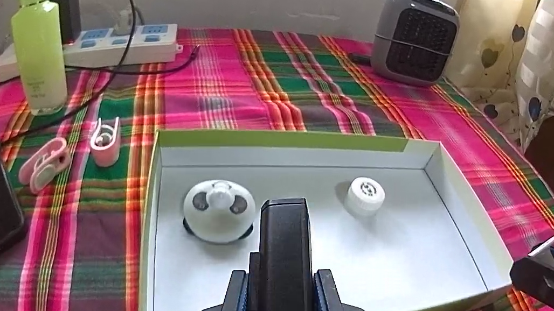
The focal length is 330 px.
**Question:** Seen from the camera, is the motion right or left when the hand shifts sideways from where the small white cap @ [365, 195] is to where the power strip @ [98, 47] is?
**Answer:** left

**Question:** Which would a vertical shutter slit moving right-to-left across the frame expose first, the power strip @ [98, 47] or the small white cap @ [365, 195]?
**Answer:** the small white cap

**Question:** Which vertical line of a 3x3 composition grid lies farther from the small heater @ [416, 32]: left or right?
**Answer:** left

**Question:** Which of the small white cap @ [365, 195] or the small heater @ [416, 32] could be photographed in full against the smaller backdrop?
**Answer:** the small white cap

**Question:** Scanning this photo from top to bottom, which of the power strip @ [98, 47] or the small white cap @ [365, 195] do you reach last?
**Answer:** the small white cap

